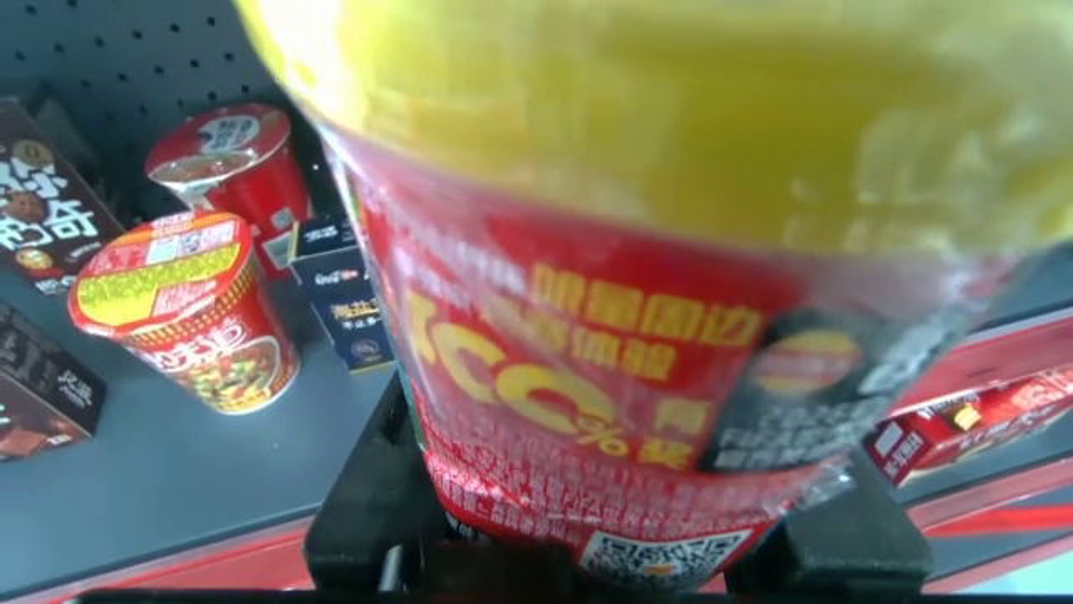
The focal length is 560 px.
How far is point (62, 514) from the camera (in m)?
0.31
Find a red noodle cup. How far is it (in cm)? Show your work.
Location: (170, 296)
Edges: (160, 370), (247, 225)
Apparent size = √((247 − 160)² + (370 − 225)²) = 169 px
Actual size ≈ 9.0 cm
Depth = focal length × actual size / apparent size = 560 × 9.0 / 169 = 29.8 cm
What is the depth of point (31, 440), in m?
0.33
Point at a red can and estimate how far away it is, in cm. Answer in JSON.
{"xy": [222, 160], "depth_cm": 35.5}
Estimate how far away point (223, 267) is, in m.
0.29
